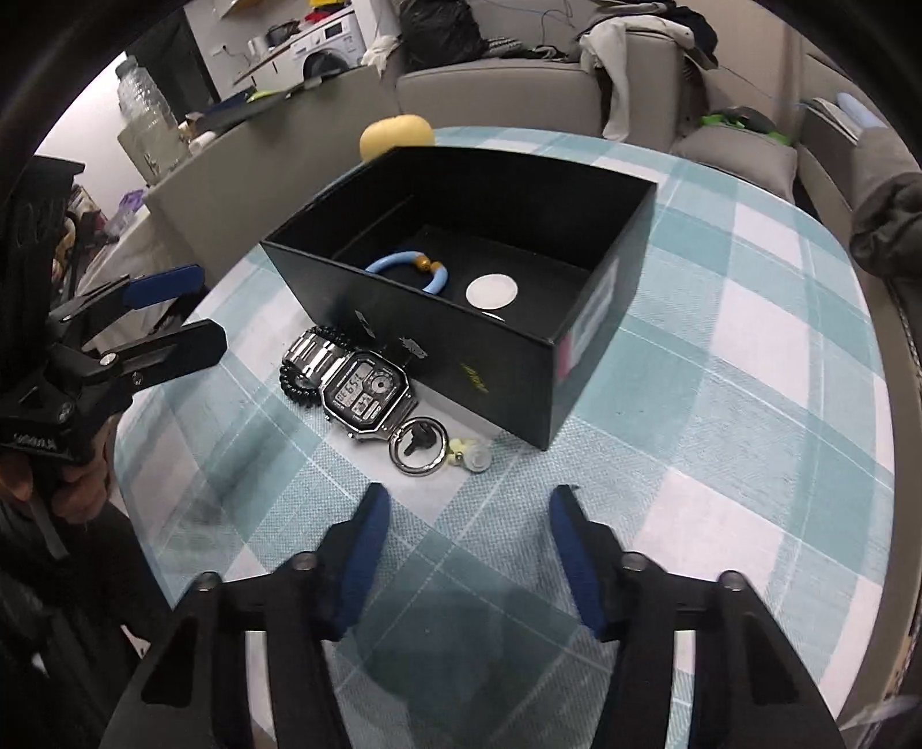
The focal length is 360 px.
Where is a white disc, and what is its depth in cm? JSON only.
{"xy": [488, 292], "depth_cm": 20.0}
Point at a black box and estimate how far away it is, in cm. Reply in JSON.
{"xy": [565, 227], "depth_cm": 18.2}
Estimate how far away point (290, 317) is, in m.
0.23
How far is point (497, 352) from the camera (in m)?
0.11
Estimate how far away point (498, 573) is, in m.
0.13
